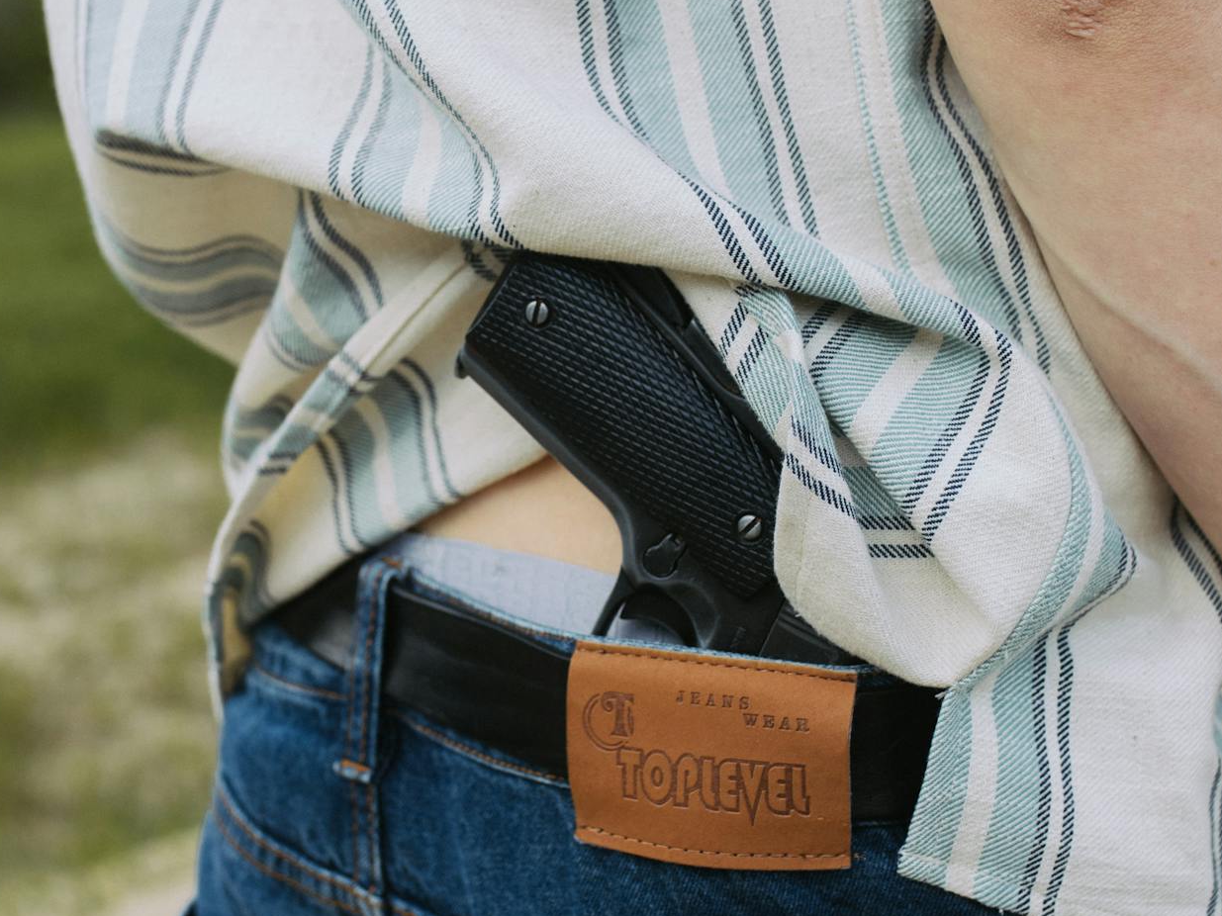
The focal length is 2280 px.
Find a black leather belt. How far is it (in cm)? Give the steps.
Location: (533, 686)
Edges: (270, 615), (924, 767)
Size in the image = √((924 − 270)² + (767 − 615)²) = 671 px
Physical size ≈ 17.0 cm
Depth = focal length × physical size / size in the image = 2280 × 17.0 / 671 = 57.8 cm
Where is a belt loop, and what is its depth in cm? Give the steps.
Location: (367, 668)
Edges: (356, 779), (374, 552)
Size in the image = √((374 − 356)² + (779 − 552)²) = 228 px
Physical size ≈ 6.1 cm
Depth = focal length × physical size / size in the image = 2280 × 6.1 / 228 = 61.0 cm
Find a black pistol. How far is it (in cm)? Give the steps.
Location: (645, 445)
Edges: (523, 253), (787, 658)
Size in the image = √((787 − 523)² + (658 − 253)²) = 483 px
Physical size ≈ 12.0 cm
Depth = focal length × physical size / size in the image = 2280 × 12.0 / 483 = 56.6 cm
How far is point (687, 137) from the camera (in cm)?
55.5
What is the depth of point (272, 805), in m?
0.638
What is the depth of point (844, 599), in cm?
53.6
